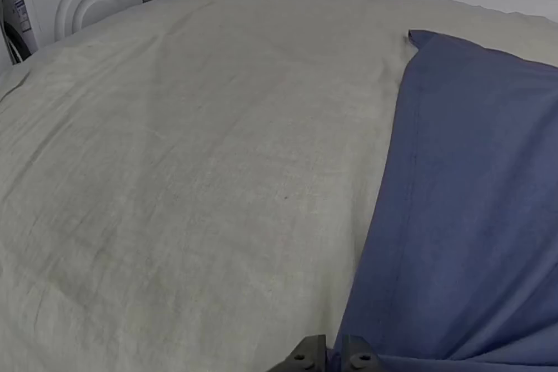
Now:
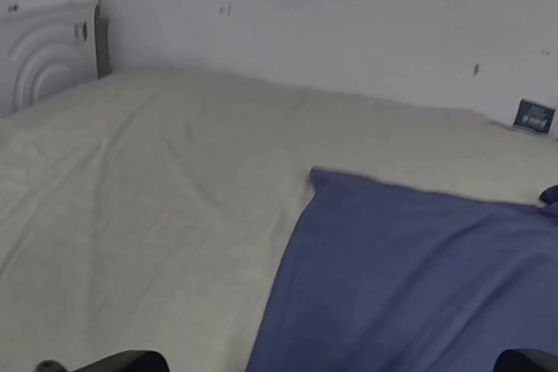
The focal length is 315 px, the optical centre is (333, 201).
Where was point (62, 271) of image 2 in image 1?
[113, 134]
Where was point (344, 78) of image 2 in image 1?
out of view
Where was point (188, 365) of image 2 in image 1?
[295, 203]
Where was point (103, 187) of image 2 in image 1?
[163, 62]
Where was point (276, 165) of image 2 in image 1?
[363, 33]
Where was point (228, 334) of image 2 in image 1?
[346, 170]
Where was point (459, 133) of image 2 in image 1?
[540, 30]
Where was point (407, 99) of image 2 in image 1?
[476, 4]
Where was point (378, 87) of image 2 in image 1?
out of view
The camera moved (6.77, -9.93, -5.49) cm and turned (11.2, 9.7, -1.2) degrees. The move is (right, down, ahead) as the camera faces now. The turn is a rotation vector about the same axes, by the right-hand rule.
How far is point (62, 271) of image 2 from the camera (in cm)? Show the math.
Match in image 1: (113, 134)
Lens distortion: too large to triangulate
Depth ≈ 26.1 cm
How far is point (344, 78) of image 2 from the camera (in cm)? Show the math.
Match in image 1: out of view, so can't triangulate
Depth ≈ 112.6 cm
